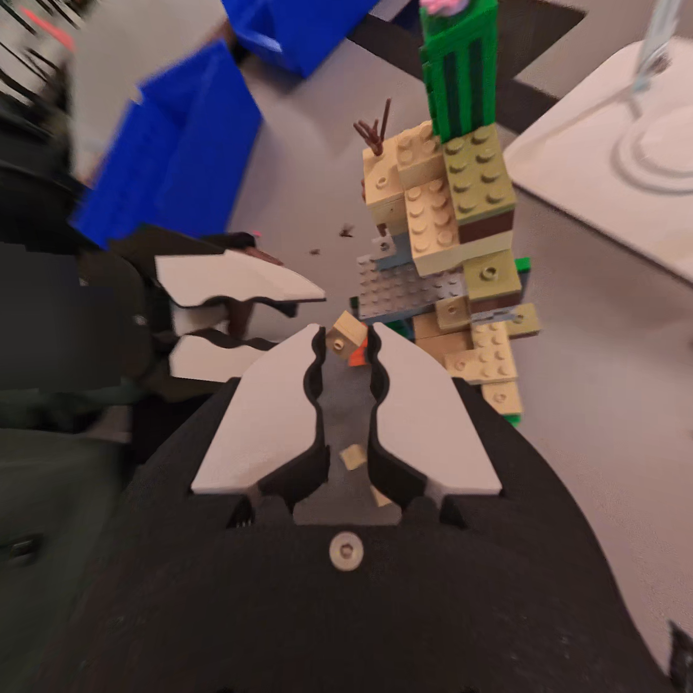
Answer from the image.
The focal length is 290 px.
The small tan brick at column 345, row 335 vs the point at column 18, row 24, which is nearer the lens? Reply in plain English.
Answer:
Between the point at column 18, row 24 and the small tan brick at column 345, row 335, the nearer to the camera turns out to be the small tan brick at column 345, row 335.
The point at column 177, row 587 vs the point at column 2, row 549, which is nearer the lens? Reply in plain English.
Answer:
Between the point at column 2, row 549 and the point at column 177, row 587, the nearer to the camera turns out to be the point at column 177, row 587.
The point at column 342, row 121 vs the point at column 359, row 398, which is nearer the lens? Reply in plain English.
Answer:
Between the point at column 359, row 398 and the point at column 342, row 121, the nearer to the camera turns out to be the point at column 359, row 398.
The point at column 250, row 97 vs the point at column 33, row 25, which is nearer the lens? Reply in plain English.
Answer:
Between the point at column 33, row 25 and the point at column 250, row 97, the nearer to the camera turns out to be the point at column 250, row 97.
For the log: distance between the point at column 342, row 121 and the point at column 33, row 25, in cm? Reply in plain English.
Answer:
The point at column 33, row 25 lies at a distance from the point at column 342, row 121 of about 612.7 cm.
